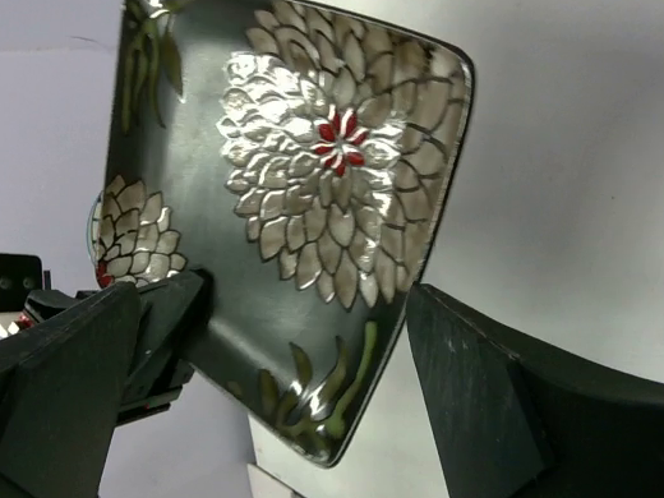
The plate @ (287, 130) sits 8 inches from the camera.
